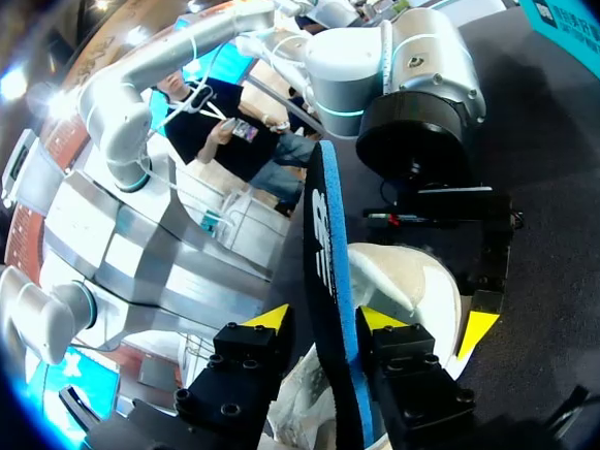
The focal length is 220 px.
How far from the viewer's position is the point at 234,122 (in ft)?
2.940

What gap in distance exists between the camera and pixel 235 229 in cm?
111.7

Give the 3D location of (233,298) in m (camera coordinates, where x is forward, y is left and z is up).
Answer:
(0.653, 0.218, -0.236)

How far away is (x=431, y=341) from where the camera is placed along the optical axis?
64 millimetres

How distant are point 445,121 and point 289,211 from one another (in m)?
2.365

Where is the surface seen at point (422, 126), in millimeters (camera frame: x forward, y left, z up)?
(84, -57, 48)

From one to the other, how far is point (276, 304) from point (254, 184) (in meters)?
0.853

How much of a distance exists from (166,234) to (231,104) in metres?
0.735

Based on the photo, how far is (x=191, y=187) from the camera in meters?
2.305

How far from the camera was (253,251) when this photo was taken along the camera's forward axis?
1149mm

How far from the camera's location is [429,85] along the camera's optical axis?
0.127m

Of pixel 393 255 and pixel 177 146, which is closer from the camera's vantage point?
pixel 393 255

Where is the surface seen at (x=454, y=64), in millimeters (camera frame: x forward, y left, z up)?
(112, -127, 141)

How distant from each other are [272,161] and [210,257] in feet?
2.092

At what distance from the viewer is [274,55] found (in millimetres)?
328

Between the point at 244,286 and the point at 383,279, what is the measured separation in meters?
0.683

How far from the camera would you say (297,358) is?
26.1 cm

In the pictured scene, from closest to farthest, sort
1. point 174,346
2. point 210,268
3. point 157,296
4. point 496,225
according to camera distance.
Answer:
point 496,225 → point 157,296 → point 210,268 → point 174,346

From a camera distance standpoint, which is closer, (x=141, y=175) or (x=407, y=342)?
(x=407, y=342)

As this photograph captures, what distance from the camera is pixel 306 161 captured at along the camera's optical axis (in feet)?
3.886

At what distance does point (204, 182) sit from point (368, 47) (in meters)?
2.553

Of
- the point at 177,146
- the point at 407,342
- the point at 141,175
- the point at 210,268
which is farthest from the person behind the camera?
the point at 177,146
